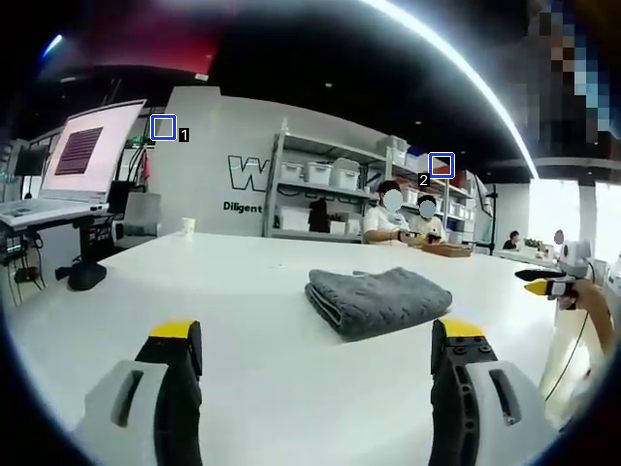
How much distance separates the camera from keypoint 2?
4187 millimeters.
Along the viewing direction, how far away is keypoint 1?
2188 millimeters.
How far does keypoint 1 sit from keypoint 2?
5815 millimeters.
